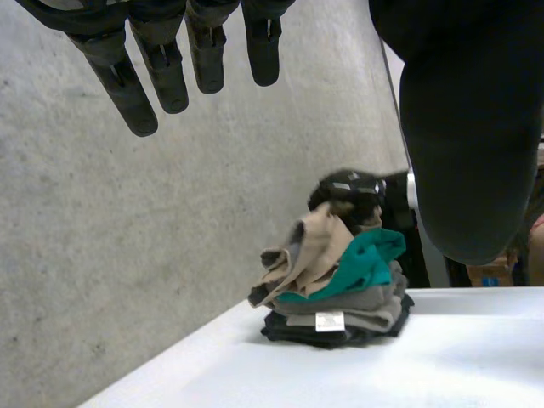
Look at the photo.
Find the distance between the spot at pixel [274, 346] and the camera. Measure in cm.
About 60.3 cm

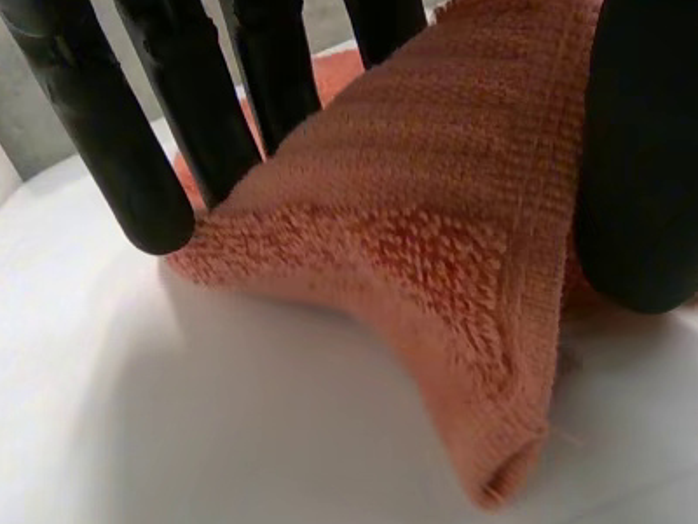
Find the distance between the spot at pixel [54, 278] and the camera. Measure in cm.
About 27.1 cm

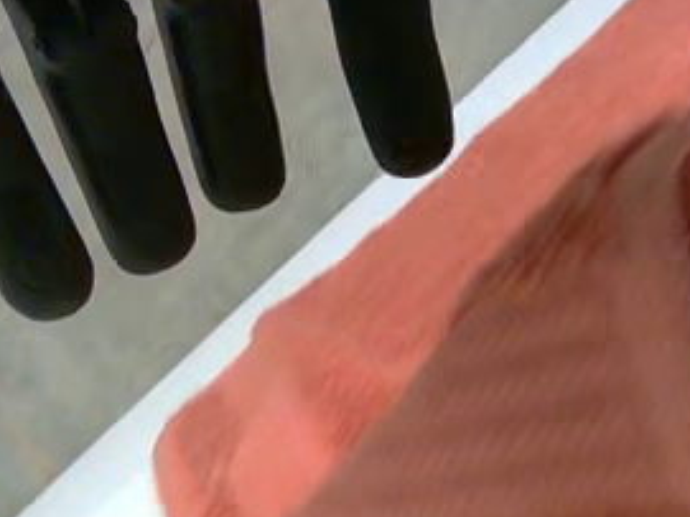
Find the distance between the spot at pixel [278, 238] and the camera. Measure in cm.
About 64.1 cm

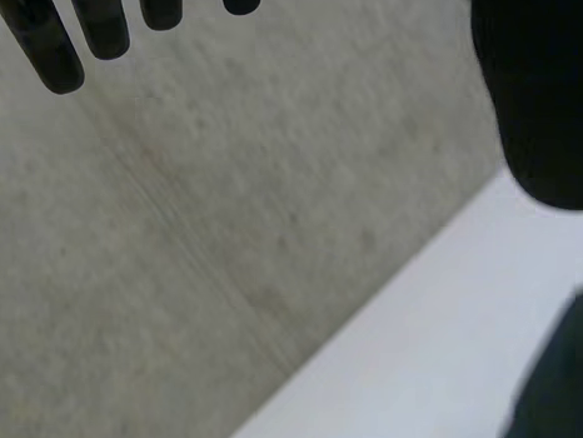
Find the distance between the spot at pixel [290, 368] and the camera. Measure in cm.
About 68.2 cm

